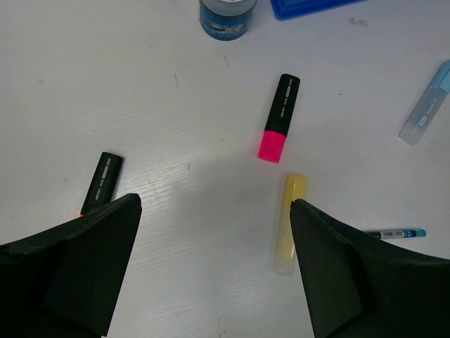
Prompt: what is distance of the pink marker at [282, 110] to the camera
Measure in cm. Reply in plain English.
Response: It's 32.0 cm away.

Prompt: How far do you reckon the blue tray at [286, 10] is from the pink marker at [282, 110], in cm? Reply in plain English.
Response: It comes to 11.8 cm.

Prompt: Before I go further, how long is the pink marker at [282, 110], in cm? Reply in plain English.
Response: About 10.5 cm.

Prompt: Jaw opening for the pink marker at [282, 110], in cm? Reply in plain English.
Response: Looks like 2.6 cm.

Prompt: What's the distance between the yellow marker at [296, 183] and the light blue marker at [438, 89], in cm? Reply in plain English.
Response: It's about 21.5 cm.

